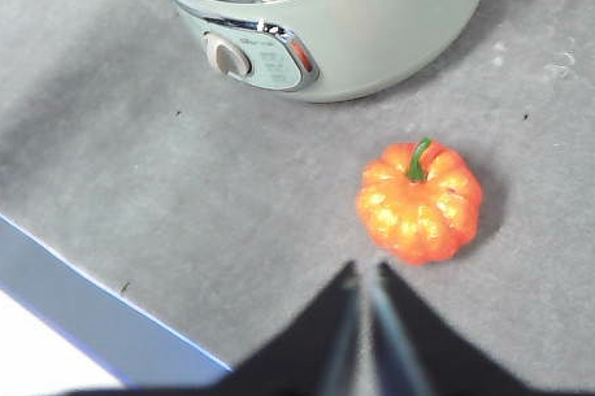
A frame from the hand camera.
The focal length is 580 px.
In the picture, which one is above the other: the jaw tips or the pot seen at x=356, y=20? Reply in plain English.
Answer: The pot seen at x=356, y=20 appears above the jaw tips in the picture.
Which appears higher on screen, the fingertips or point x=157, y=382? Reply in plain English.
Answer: The fingertips are higher in the image.
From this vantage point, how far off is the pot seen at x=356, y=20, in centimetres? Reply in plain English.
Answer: From the viewpoint of this photo, the pot is 38.1 cm away.
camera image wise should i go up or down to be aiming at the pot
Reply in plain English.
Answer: To point straight at the pot, the robot's hand shifts in its camera picture up.
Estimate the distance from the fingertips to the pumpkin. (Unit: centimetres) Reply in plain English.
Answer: The pumpkin lies roughly 23.4 cm from the fingertips.
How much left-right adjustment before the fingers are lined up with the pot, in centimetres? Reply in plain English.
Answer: With respect to the gripper tips, the lateral displacement of the pot is 0.6 cm left.
